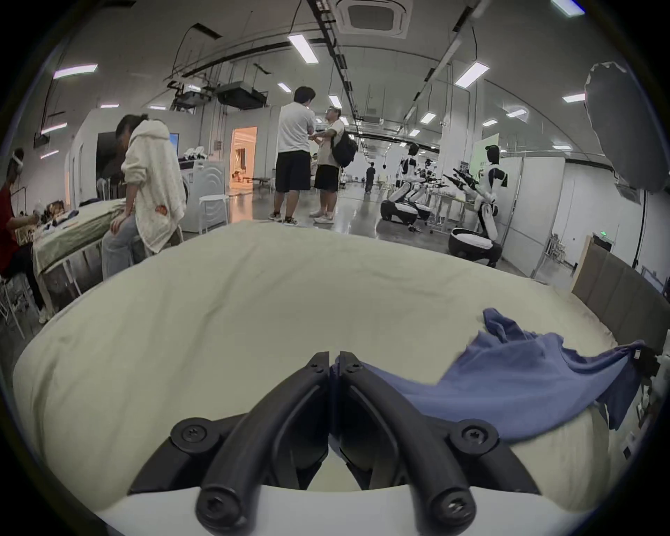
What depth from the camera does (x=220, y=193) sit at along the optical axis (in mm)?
2130

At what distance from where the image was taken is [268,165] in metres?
6.03

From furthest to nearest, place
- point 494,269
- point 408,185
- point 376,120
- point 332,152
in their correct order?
point 376,120 → point 408,185 → point 332,152 → point 494,269

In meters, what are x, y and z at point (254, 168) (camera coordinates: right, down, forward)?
(-2.903, -3.647, 6.202)

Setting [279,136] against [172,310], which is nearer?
[172,310]

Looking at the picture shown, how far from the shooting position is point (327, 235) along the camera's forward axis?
0.77 metres

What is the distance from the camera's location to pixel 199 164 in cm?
163.8

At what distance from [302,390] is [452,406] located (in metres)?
0.18

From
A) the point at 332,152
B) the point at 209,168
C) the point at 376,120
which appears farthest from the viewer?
the point at 376,120

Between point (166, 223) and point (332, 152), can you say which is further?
point (332, 152)

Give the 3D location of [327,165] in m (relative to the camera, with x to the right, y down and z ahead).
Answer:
(-0.100, -1.400, 2.454)

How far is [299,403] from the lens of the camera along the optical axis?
0.237 ft

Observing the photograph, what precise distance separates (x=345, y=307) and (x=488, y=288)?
50.6 centimetres

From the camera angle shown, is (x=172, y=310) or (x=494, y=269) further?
(x=494, y=269)

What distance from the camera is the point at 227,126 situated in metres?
5.42

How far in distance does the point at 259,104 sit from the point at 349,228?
20.514 feet

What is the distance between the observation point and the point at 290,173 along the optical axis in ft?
6.76

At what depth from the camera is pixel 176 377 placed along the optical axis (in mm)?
170

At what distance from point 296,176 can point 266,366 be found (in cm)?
222.6

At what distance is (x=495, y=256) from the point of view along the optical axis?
196.2 centimetres

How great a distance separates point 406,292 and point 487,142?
13.638 ft

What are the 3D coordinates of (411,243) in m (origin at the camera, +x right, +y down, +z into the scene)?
(1.040, -0.346, 2.558)

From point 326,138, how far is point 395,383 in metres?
2.80
